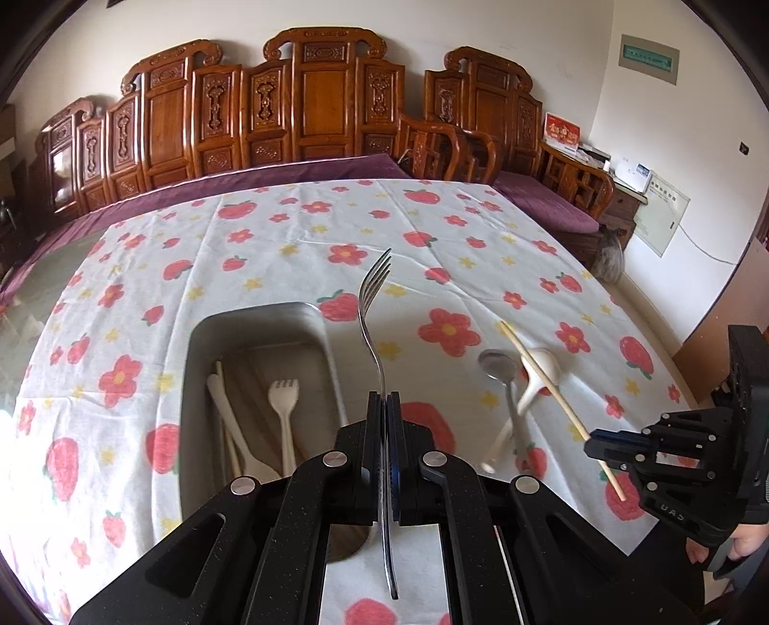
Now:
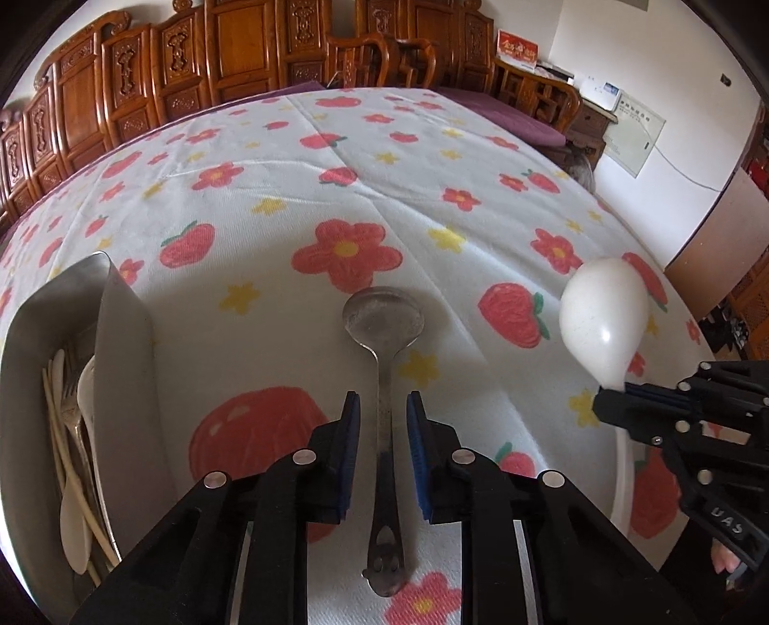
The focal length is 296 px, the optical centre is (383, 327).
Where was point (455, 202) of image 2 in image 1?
[510, 302]
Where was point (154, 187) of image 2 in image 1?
[288, 247]
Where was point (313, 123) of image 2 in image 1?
[409, 218]
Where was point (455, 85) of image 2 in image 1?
[506, 168]
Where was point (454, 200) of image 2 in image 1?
[510, 301]
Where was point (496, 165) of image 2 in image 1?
[538, 269]
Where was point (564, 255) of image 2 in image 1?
[577, 340]
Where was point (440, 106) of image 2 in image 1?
[498, 207]
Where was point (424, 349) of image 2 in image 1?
[492, 391]
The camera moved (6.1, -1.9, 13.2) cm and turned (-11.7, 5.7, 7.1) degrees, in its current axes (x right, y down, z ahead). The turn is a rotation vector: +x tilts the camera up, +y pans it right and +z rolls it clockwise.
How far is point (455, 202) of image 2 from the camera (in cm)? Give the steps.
In image 1: (510, 302)
Lens distortion: too large to triangulate
Estimated depth ~ 23.6 cm
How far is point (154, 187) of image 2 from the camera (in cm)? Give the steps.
In image 1: (288, 247)
Lens distortion: too large to triangulate
Estimated depth ~ 22.7 cm
